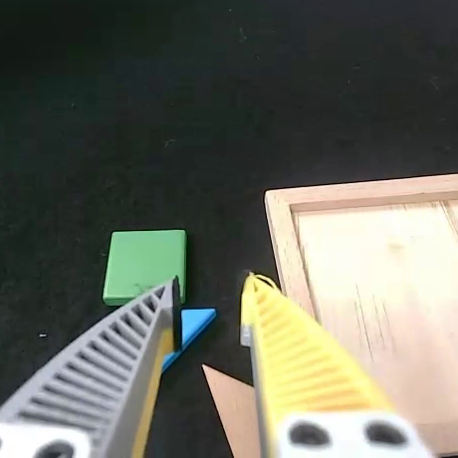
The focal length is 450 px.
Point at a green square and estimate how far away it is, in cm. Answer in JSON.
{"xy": [145, 259], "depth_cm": 20.1}
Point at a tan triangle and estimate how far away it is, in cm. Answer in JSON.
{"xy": [234, 397], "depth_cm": 17.0}
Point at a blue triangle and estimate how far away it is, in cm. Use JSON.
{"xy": [196, 319], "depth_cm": 18.4}
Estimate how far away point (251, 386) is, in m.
0.18
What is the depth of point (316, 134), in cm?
25.2
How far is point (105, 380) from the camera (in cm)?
9.0
